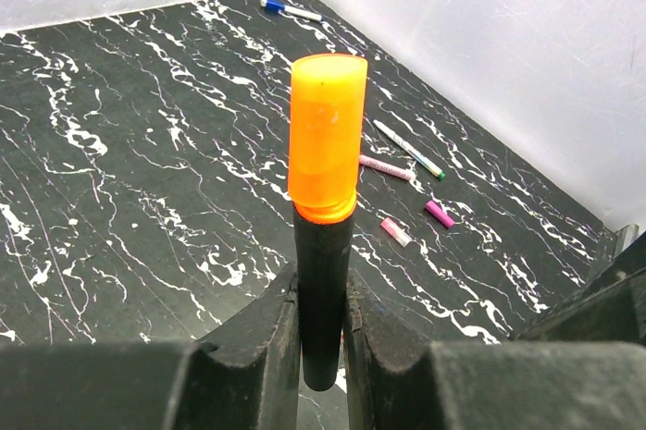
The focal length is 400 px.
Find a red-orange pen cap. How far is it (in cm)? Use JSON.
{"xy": [329, 74], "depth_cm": 8.0}
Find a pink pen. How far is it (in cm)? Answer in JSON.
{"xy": [432, 207], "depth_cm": 51.1}
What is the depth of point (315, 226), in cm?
10.0
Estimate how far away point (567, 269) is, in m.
0.551
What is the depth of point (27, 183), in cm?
34.9
